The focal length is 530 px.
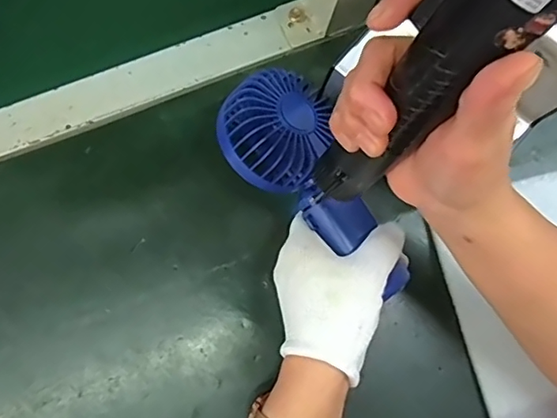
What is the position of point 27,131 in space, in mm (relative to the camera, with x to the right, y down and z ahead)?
(-205, -63, 405)

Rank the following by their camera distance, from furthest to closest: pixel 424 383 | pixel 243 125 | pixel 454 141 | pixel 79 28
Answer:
pixel 79 28 → pixel 424 383 → pixel 243 125 → pixel 454 141

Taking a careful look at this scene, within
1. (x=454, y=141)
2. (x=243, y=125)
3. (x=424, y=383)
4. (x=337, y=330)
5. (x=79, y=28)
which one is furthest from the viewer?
(x=79, y=28)

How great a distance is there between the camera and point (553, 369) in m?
0.362

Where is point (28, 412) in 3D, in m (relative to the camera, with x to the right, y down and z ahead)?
(-0.185, 0.150, 0.371)

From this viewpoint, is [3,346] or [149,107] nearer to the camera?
[3,346]

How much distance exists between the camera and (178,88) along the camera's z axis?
426 millimetres

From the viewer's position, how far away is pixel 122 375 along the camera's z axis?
0.385 meters

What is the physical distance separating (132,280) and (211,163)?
11.3 centimetres

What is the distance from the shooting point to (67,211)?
0.398m

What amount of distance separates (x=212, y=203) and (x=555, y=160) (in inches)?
10.83

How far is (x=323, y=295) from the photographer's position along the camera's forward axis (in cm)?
33.6

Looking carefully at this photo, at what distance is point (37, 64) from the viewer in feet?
1.502

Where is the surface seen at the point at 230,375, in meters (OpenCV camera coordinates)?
(-0.038, 0.125, 0.394)

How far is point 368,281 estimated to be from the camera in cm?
33.8

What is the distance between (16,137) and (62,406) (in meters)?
0.213

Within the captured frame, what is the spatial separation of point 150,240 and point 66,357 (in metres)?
0.108

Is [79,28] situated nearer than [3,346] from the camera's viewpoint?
No

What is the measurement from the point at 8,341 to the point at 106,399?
0.283 feet

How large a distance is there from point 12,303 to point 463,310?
0.341 metres

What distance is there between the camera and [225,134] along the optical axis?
368 mm

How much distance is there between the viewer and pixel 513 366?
1.330 feet

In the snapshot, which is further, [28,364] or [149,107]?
[149,107]
